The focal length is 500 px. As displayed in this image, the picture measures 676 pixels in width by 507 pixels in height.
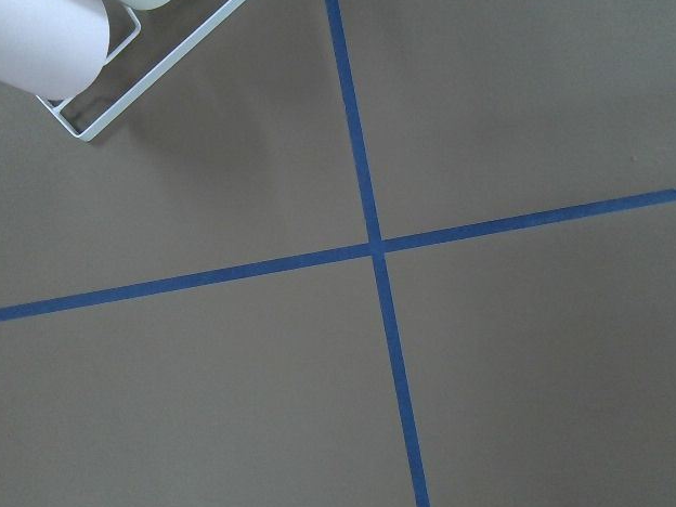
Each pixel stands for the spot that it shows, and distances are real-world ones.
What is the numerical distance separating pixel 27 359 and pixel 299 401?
0.21m

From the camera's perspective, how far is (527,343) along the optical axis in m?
0.38

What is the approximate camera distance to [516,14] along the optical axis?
38.6 cm

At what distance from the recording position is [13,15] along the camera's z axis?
25.0 centimetres

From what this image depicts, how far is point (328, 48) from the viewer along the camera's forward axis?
38.6 centimetres

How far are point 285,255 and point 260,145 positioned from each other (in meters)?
0.09

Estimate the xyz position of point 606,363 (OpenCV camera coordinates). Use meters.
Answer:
(0.204, 0.084, 0.383)

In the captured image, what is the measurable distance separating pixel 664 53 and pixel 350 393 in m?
0.35

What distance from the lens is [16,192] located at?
15.14 inches

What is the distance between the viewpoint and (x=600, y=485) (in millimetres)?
382

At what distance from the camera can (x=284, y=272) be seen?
15.11 inches

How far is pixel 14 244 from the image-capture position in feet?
1.26

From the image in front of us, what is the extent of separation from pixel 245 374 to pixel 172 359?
56 mm

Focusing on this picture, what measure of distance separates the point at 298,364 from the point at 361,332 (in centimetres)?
5.4

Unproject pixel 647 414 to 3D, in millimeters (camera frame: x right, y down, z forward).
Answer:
(235, 123, 383)

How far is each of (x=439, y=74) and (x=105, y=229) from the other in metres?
0.28

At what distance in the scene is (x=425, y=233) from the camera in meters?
0.38

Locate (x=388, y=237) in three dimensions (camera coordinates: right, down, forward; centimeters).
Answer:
(3.8, -1.2, 38.4)
